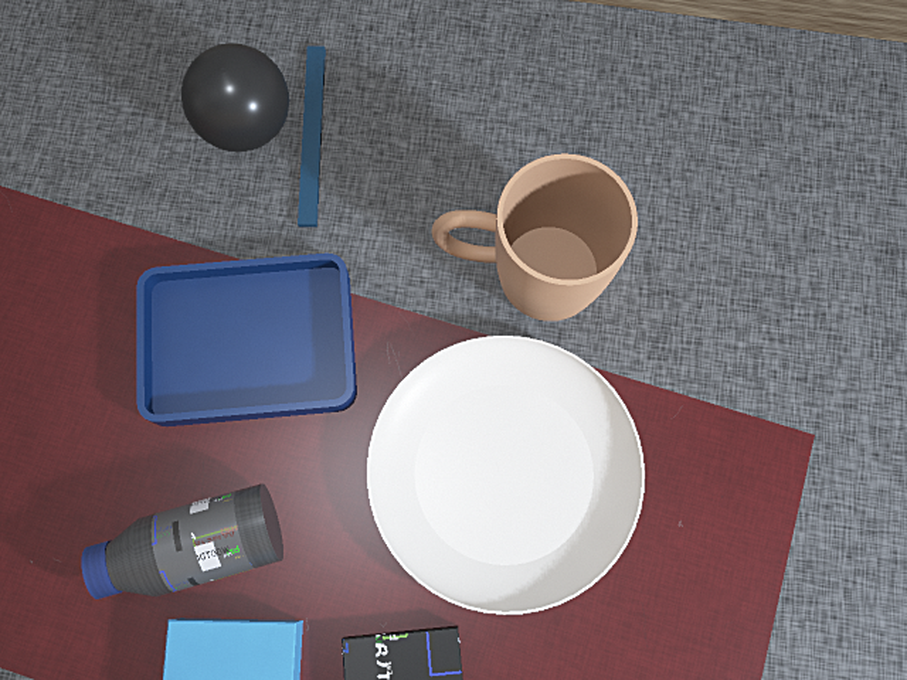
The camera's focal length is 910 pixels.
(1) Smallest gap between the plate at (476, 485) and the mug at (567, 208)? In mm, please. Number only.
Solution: 16
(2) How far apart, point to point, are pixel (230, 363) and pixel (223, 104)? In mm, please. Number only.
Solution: 157
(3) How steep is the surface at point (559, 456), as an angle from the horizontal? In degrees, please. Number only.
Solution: 0
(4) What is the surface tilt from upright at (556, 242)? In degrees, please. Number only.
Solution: 90
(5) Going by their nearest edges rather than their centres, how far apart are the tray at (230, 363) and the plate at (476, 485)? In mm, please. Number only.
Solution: 21
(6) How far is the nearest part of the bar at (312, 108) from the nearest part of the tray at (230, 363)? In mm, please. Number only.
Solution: 25
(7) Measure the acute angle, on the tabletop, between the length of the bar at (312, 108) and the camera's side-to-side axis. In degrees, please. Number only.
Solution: 90
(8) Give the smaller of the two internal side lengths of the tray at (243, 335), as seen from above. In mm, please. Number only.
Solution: 88
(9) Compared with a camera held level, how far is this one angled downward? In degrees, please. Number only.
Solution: 76
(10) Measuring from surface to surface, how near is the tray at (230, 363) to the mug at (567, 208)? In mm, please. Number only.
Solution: 60
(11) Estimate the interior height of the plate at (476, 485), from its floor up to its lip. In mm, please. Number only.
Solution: 18
